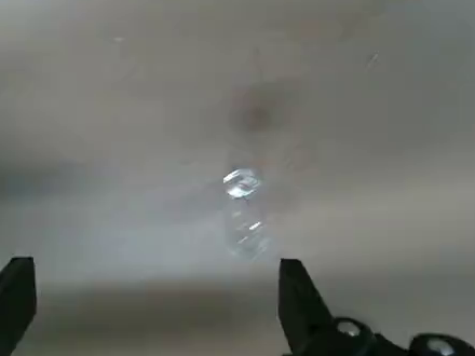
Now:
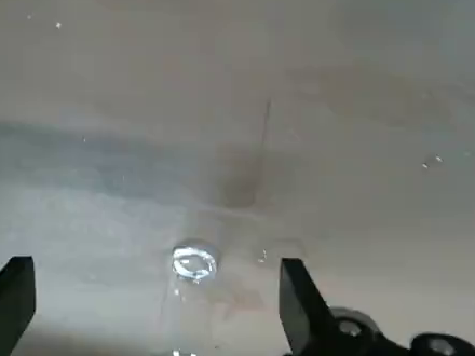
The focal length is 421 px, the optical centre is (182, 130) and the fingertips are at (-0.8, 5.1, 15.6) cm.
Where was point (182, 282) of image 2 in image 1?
[236, 203]
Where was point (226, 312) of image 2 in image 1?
[276, 220]
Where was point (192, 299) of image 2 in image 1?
[248, 216]
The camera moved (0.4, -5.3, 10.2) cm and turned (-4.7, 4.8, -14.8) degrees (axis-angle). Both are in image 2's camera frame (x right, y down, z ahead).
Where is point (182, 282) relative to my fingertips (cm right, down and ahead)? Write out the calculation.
In image 1: (236, 203)
Lens distortion: small
Without the rotation = (236, 203) rotated by (4.7, -4.8, 14.8) degrees = (185, 175)
Parallax in y = 175 - 282 = -107 px
Pixels from centre = 175 - 130 = 45 px
Depth = (focal length · move down - pixels from centre · move ahead) / parallax = (421 · (-5.3) - 45 · 10.2) / (-107) = (-2231.3 - 459) / (-107) = -2690.3 / (-107) = 25.1 cm
Right of the camera = (x - centre x) · depth / focal length = (182 - 182) · 25.1 / 421 = 0.0 cm
Down from the camera = (y - centre y) · depth / focal length = (282 - 130) · 25.1 / 421 = 9.1 cm
From the fingertips = (right, down, depth) - fingertips = (0.0, 9.1, 25.1) - (-0.8, 5.1, 15.6) = (0.8, 4.0, 9.5) cm
Between the fingers? no
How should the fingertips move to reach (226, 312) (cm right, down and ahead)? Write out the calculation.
In image 1: (276, 220)
Lens distortion: small
Without the rotation = (276, 220) rotated by (4.7, -4.8, 14.8) degrees = (218, 200)
Parallax in y = 200 - 312 = -112 px
Pixels from centre = 200 - 130 = 70 px
Depth = (focal length · move down - pixels from centre · move ahead) / parallax = (421 · (-5.3) - 70 · 10.2) / (-112) = (-2231.3 - 714) / (-112) = -2945.3 / (-112) = 26.3 cm
Right of the camera ≈ 2.8 cm
Down from the camera ≈ 11.5 cm
From the fingertips = (right, down, depth) - fingertips = (2.8, 11.5, 26.3) - (-0.8, 5.1, 15.6) = (3.6, 6.4, 10.7) cm
Between the fingers? no
